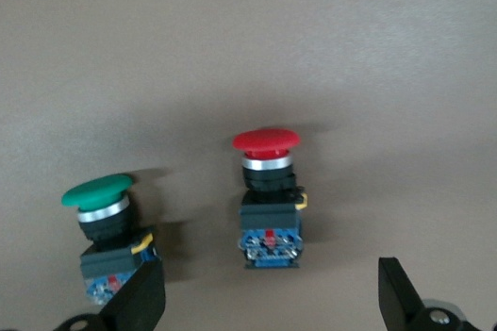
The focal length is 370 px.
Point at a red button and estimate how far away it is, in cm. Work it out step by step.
Location: (260, 144)
Edge pixels: (233, 143), (297, 143)
Size in pixels = 297 - 233 = 64 px
Physical size: about 3.6 cm
Distance = focal length * physical size / size in pixels = 370 * 3.6 / 64 = 20.8 cm
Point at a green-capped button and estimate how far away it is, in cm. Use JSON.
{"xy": [99, 192], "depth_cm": 20.8}
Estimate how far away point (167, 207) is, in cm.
23.8
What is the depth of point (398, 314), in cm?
11.9
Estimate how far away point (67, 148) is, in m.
0.233
